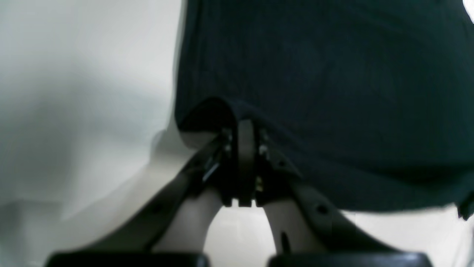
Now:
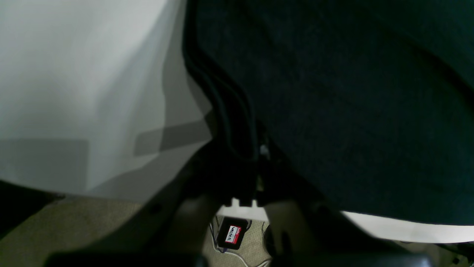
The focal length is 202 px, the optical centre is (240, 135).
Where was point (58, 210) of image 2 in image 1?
out of view
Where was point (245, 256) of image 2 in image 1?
out of view
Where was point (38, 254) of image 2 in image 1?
out of view
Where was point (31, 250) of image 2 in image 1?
out of view
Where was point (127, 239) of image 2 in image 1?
on the gripper
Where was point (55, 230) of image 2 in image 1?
out of view
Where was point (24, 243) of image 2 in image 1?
out of view
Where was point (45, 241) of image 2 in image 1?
out of view
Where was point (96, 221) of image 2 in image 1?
out of view
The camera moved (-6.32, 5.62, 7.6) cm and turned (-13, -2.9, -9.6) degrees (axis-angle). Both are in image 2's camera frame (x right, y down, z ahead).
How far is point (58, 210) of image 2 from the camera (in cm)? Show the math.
Match in image 1: out of view, so can't triangulate
Depth: about 75.0 cm
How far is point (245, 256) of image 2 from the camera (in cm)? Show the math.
Match in image 1: out of view, so can't triangulate
Depth: about 99.8 cm
